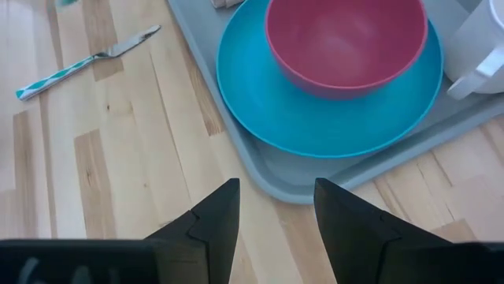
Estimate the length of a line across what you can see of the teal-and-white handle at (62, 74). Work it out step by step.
Real span ≈ 11.3 cm
Edges: (17, 96), (90, 62)
Apparent span = √((90 - 17)² + (96 - 62)²) = 81 px
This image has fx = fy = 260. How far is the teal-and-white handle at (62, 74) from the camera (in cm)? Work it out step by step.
Distance from the camera = focal length × real span / apparent span = 260 × 11.3 / 81 = 36.3 cm
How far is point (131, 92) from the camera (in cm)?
35.6
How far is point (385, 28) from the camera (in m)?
0.281
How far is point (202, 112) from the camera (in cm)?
33.3
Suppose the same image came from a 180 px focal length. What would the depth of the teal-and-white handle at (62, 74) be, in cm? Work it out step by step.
Distance from the camera = focal length × real span / apparent span = 180 × 11.3 / 81 = 25.1 cm
